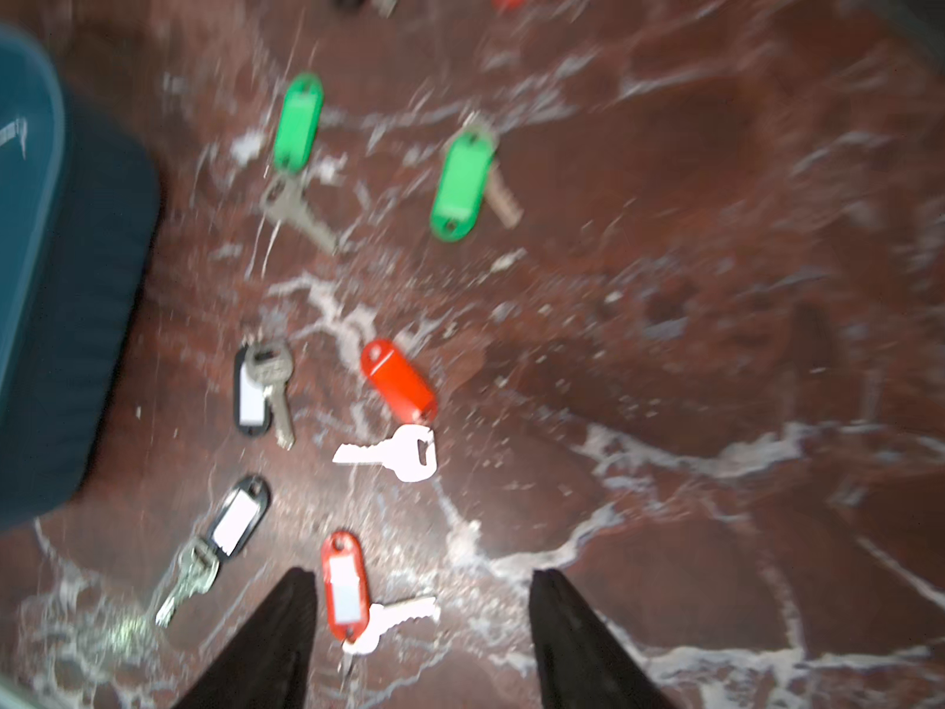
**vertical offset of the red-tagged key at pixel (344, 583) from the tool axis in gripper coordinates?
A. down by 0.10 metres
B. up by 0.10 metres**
A.

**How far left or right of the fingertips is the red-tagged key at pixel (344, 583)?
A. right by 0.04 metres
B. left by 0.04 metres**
B.

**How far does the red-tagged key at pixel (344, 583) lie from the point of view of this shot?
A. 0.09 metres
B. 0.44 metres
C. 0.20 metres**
C.

